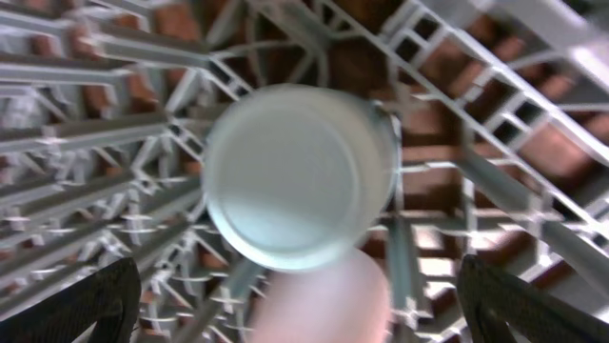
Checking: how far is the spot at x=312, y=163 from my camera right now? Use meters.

0.100

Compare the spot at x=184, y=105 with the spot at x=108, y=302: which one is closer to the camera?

spot at x=108, y=302

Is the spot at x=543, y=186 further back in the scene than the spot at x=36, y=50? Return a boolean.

false

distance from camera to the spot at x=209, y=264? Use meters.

0.229

